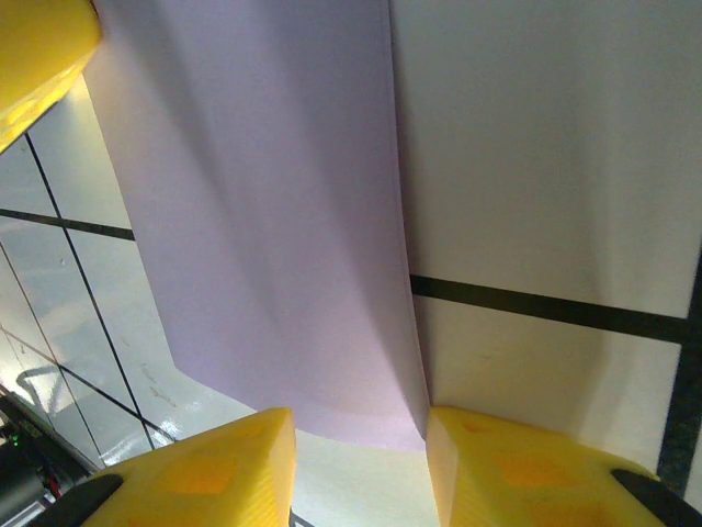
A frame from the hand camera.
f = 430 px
Estimate the camera's range to the spot at pixel <70, 437>. Give it in mm. Format: JSON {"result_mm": 342}
Which one is more distant from the lens: the spot at pixel <453, 260> or the spot at pixel <79, 292>? Format: JSON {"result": "spot at pixel <79, 292>"}
Compute the norm of the vector from the spot at pixel <167, 389> to the spot at pixel <487, 456>. Give it in mm. Format: JSON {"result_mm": 145}
Could you tell me how far apart the spot at pixel <79, 292> and the spot at pixel <453, 260> really are, in mm? Format: JSON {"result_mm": 181}
When you look at this photo, can you tell me which of the two, the spot at pixel <487, 456> or the spot at pixel <32, 249>, is positioned farther away from the camera that took it? Format: JSON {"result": "spot at pixel <32, 249>"}
Give me the range from the camera to the spot at pixel <467, 209>. Give it in mm. Format: JSON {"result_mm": 68}
Depth to the spot at pixel <167, 389>, please. Give it in mm. Format: JSON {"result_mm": 174}
